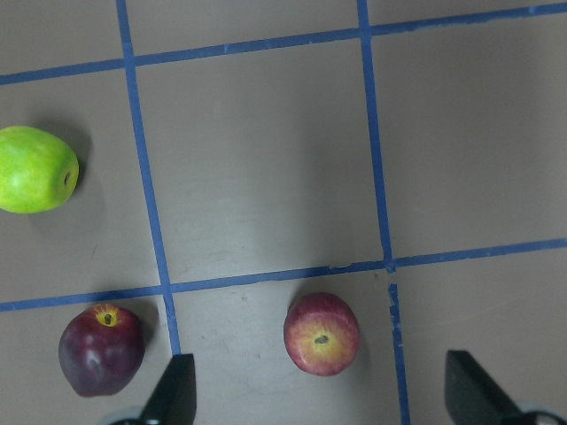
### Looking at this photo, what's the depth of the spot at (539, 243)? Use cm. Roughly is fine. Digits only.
43

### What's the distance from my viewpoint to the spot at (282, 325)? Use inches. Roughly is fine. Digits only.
18

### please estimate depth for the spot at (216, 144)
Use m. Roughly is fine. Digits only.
0.42

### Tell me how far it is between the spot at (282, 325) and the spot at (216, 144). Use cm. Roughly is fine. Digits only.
20

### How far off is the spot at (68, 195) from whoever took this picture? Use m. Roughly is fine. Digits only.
0.41

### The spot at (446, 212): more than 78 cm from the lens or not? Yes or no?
No

